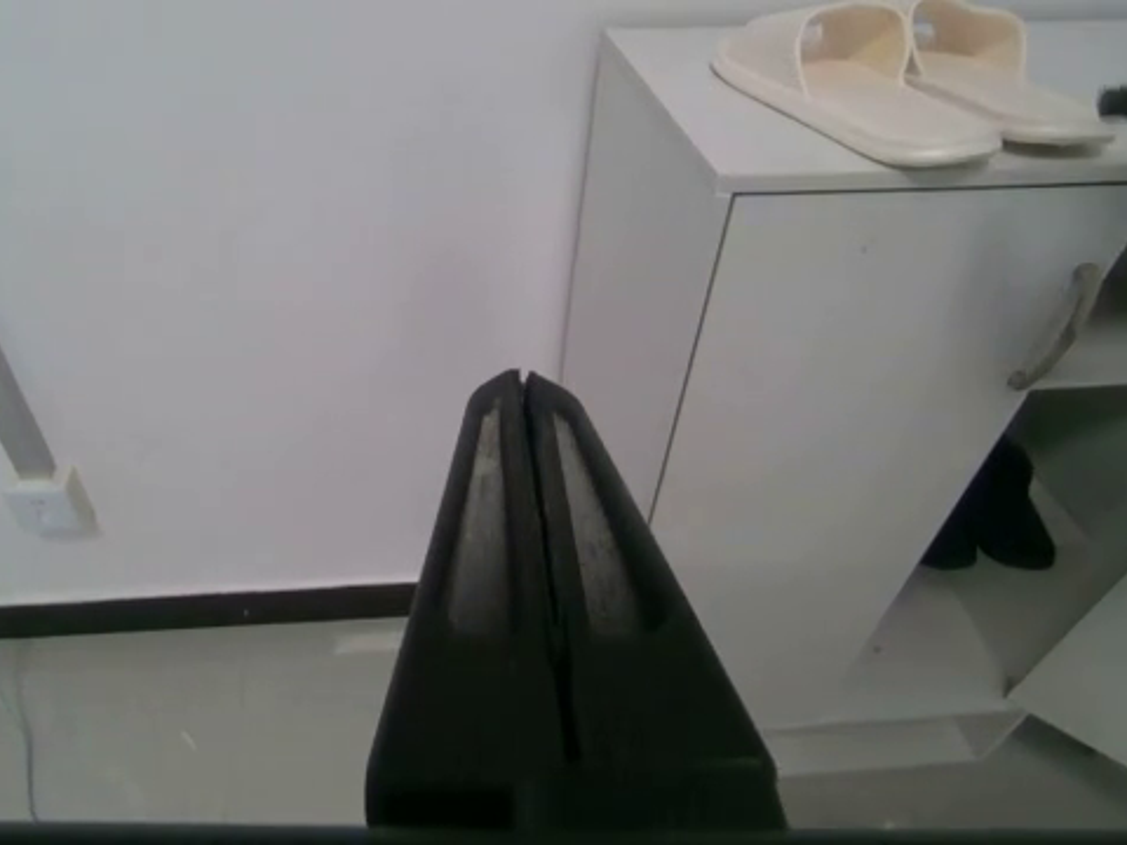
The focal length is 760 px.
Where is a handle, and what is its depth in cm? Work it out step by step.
Position in the image: (1069, 318)
Endpoints: (1025, 387), (1098, 267)
Span in pixels = sqrt((1098 - 1025)**2 + (387 - 267)**2) = 140 px
True span ~ 7.5 cm
Depth = focal length * true span / span in pixels = 760 * 7.5 / 140 = 40.7 cm
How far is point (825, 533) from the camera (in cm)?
52.1
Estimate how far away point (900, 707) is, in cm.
75.8
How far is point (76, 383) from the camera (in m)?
0.67
